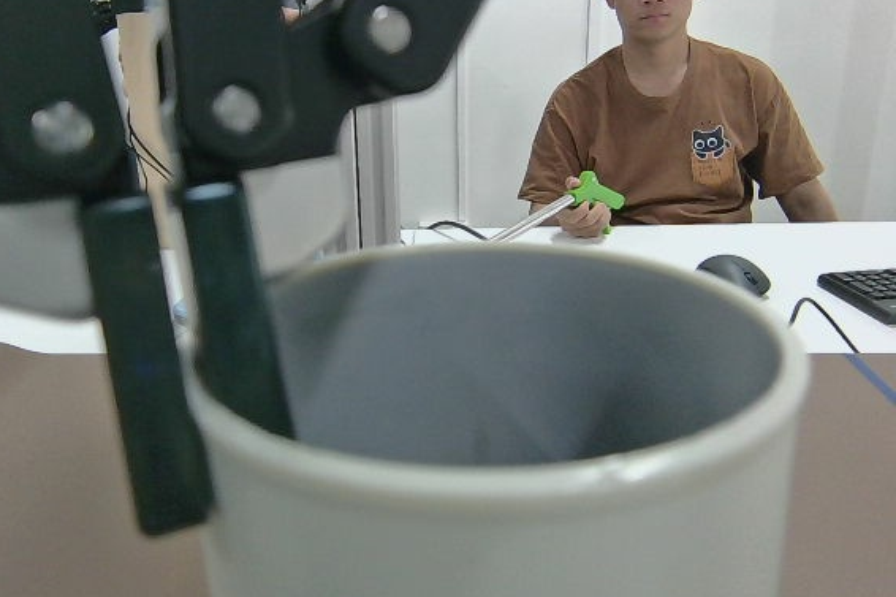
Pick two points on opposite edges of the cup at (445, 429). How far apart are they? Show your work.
Real size ≈ 7.2 cm
Opposite edges: (201, 429), (795, 429)
Size in the image = 795 - 201 = 594 px
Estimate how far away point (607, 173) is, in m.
1.496
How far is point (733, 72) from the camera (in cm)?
145.0
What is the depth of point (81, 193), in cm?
8.4
